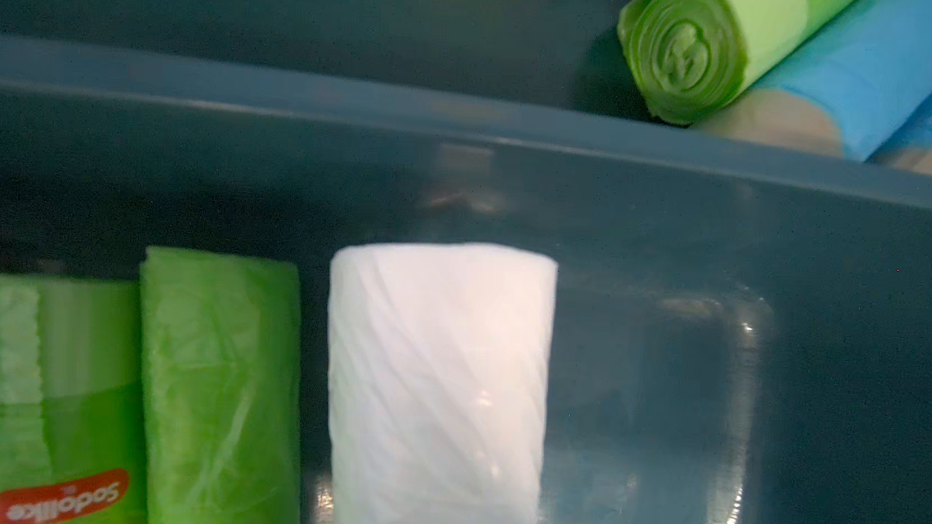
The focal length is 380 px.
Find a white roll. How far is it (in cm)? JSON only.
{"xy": [440, 315], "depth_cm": 6.1}
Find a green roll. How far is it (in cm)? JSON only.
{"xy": [220, 303], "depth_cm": 9.0}
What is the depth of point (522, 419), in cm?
6.5
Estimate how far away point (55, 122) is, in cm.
6.6
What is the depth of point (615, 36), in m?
0.150
